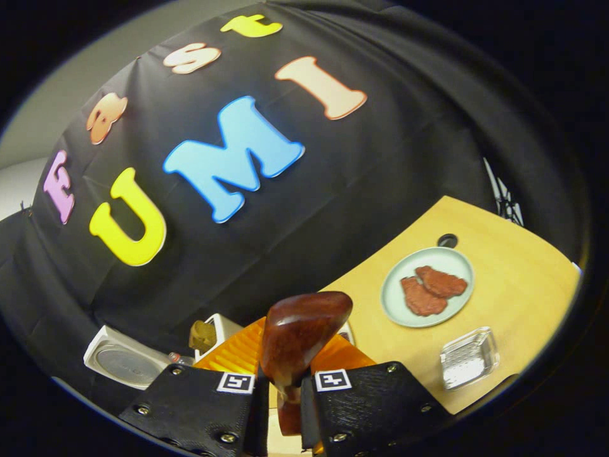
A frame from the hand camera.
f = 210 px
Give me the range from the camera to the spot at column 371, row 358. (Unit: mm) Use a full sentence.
The distance between the lens and the spot at column 371, row 358 is 293mm.
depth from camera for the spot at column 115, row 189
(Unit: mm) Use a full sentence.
The camera is separated from the spot at column 115, row 189 by 444mm.
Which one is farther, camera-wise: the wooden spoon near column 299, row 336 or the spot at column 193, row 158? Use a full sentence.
Seen from the camera, of the wooden spoon near column 299, row 336 and the spot at column 193, row 158 the further one is the spot at column 193, row 158.
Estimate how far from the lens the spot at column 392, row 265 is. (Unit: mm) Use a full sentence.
The depth of the spot at column 392, row 265 is 465mm.
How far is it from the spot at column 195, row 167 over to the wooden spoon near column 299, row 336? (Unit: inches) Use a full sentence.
Measured in 3D, the distance from the spot at column 195, row 167 to the wooden spoon near column 299, row 336 is 23.4in.
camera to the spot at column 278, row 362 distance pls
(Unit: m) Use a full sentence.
Measured from the camera, the spot at column 278, row 362 is 0.062m away.
